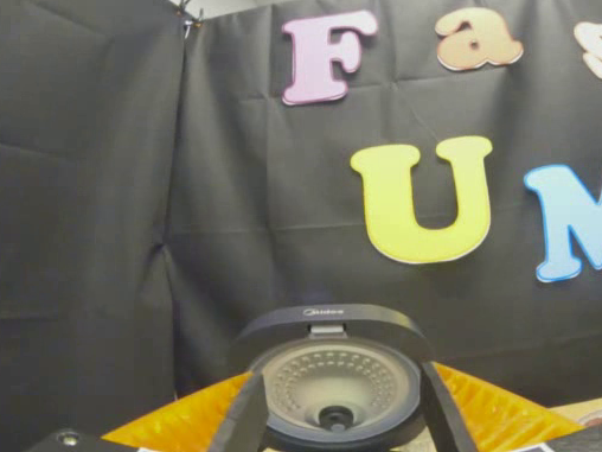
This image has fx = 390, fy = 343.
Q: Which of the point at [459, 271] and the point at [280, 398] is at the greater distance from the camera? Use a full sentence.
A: Of the point at [459, 271] and the point at [280, 398], the one with the larger depth is the point at [459, 271].
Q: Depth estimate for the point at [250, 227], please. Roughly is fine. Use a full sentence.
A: In camera coordinates, the point at [250, 227] has a depth of 105 centimetres.
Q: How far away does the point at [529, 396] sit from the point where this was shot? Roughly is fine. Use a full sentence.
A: From the lens, the point at [529, 396] is about 75 centimetres away.
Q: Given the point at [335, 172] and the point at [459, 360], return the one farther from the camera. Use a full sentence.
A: When the point at [335, 172] and the point at [459, 360] are compared by camera distance, the farther is the point at [335, 172].
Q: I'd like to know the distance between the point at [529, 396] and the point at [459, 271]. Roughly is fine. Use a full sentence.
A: The direct distance between the point at [529, 396] and the point at [459, 271] works out to 44 centimetres.
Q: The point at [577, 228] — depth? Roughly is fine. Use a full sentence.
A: The camera sees the point at [577, 228] at a depth of 77 centimetres.
